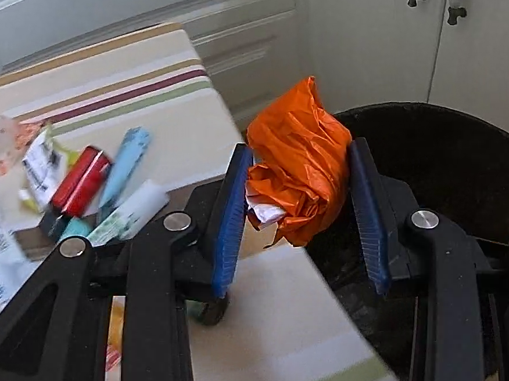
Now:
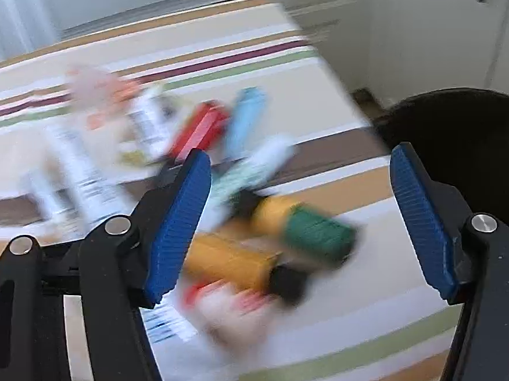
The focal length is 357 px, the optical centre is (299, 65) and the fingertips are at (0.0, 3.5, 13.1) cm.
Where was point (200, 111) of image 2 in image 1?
[80, 157]
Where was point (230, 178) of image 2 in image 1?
[103, 229]
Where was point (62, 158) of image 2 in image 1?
out of view
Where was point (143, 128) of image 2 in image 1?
[35, 174]
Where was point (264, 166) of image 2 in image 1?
[134, 216]
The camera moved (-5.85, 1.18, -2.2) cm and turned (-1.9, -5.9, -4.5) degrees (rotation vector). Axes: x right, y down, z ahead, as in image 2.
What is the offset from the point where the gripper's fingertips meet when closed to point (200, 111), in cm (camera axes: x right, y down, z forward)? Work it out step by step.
Match in image 1: (80, 157)
Lens distortion: too large to triangulate
Depth ≈ 23.7 cm
Right of the camera ≈ -6.8 cm
Down from the camera ≈ 3.2 cm
Offset = (right, down, depth) - fingertips = (-6.8, 3.2, 23.7) - (0.0, 3.5, 13.1) = (-6.8, -0.3, 10.6) cm
Between the fingers? no
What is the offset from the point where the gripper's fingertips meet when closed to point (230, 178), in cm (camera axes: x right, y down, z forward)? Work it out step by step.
Match in image 1: (103, 229)
Lens distortion: too large to triangulate
Depth ≈ 19.6 cm
Right of the camera ≈ -3.9 cm
Down from the camera ≈ 6.5 cm
Offset = (right, down, depth) - fingertips = (-3.9, 6.5, 19.6) - (0.0, 3.5, 13.1) = (-3.9, 3.0, 6.5) cm
Between the fingers? no
